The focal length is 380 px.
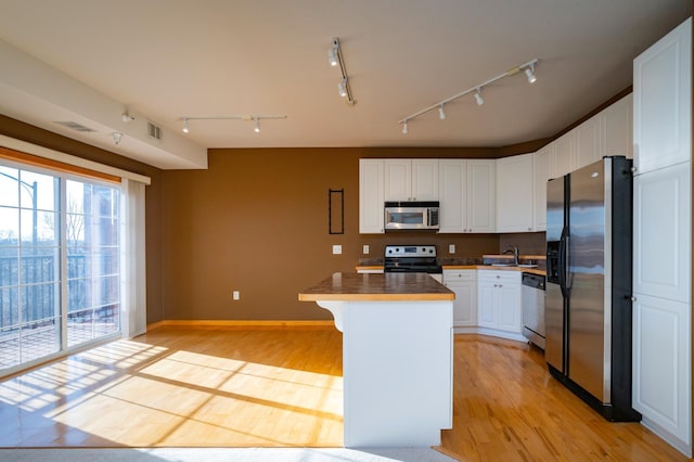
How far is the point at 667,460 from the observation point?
199 centimetres

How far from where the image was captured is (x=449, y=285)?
472cm

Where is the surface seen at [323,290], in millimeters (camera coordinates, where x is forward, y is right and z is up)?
(2215, -136, -344)

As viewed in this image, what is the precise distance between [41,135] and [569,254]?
4627 millimetres

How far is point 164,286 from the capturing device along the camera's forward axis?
17.5 ft

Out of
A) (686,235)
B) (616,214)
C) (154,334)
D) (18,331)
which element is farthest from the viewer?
(154,334)

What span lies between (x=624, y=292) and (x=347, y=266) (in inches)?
131

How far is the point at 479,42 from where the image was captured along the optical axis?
2.47 m

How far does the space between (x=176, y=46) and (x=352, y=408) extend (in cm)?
253

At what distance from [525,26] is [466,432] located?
2.46 metres

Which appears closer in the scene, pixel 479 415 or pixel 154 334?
pixel 479 415

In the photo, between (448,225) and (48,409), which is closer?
(48,409)

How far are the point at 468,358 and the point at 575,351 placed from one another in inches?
44.2

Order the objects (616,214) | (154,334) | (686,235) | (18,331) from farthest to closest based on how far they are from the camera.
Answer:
(154,334) → (18,331) → (616,214) → (686,235)

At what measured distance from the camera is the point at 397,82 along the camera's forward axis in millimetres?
3086

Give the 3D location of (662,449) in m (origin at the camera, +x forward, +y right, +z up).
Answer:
(2.10, 1.74, -1.21)

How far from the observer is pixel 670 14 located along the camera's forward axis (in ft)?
7.10

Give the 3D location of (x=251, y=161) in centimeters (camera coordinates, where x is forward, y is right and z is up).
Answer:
(532, -134, 98)

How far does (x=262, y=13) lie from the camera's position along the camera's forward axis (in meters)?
2.15

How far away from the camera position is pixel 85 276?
419cm

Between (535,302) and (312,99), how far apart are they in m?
3.01

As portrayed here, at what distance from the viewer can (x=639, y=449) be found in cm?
211

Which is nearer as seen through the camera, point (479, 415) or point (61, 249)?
point (479, 415)
